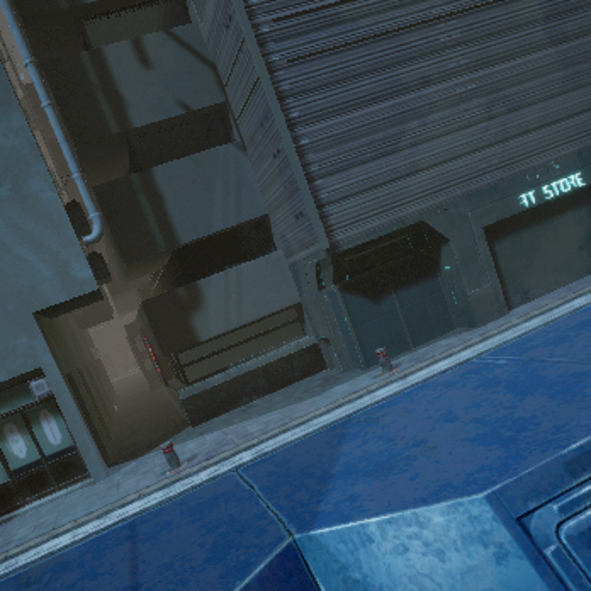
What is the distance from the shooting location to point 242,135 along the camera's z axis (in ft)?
48.4

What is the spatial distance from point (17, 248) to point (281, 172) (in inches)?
238

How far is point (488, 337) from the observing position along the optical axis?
12086 mm

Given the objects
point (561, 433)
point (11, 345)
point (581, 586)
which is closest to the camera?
point (581, 586)

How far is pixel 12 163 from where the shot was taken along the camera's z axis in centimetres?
1182

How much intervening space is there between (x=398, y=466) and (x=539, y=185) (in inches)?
540

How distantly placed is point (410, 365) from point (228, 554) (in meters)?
10.6

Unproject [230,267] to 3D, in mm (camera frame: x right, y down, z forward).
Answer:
(-1793, -652, 14947)

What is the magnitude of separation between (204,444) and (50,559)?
9792 mm

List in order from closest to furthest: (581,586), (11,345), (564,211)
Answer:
(581,586)
(11,345)
(564,211)

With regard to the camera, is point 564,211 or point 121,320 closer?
point 564,211

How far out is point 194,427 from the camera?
1381 centimetres

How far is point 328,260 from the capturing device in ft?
41.5

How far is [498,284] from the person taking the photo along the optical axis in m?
13.4

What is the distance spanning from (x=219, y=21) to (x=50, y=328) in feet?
27.1

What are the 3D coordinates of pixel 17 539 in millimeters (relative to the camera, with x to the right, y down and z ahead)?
(-5248, 4608, 9494)

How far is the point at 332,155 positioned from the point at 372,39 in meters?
2.71

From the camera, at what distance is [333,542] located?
4.92ft

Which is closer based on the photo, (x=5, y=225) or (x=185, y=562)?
(x=185, y=562)

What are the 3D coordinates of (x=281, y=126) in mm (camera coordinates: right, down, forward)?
(-325, -3385, 11939)

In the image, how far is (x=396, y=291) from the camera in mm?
13517

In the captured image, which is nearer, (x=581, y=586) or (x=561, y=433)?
(x=581, y=586)

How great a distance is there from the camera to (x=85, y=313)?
23.2 m
